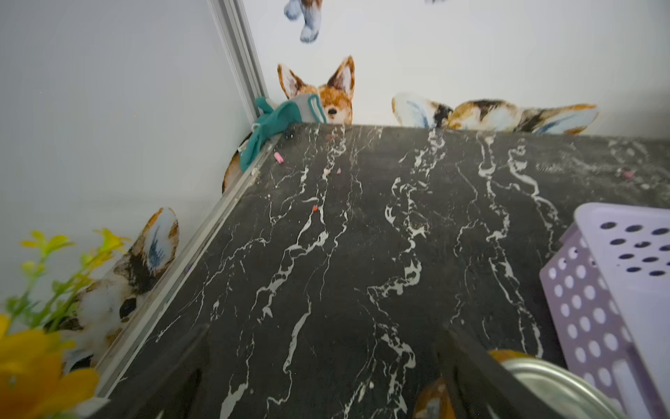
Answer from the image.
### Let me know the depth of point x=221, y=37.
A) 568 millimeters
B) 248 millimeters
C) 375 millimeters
C

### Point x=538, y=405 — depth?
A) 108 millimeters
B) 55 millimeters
B

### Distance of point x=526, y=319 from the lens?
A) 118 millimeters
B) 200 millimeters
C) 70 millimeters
B

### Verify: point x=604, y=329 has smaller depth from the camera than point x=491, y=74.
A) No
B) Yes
B

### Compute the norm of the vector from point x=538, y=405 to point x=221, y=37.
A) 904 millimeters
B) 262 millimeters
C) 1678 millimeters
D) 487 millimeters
D

